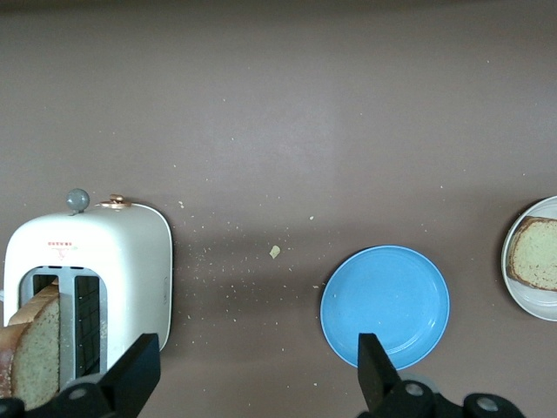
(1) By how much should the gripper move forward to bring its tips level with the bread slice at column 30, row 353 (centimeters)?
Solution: 13.6cm.
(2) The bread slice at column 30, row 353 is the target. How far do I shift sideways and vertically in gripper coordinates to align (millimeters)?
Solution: Left by 220mm; down by 79mm.
